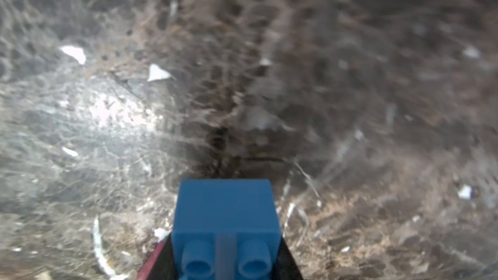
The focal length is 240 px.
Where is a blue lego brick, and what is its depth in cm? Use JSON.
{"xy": [226, 231], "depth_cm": 7.2}
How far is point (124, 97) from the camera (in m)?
0.088
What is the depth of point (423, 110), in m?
0.093
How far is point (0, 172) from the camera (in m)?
0.101
